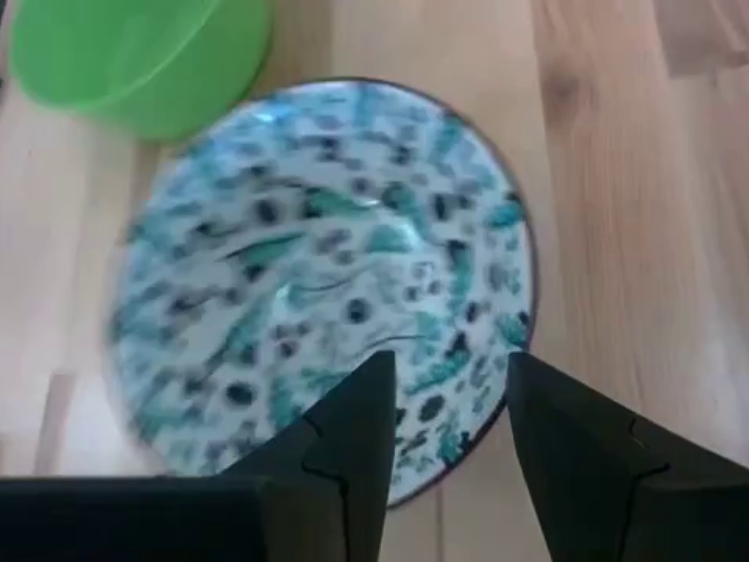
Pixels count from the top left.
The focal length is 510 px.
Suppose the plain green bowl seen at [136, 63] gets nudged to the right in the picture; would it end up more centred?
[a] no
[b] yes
b
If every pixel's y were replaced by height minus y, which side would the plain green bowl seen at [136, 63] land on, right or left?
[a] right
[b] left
b
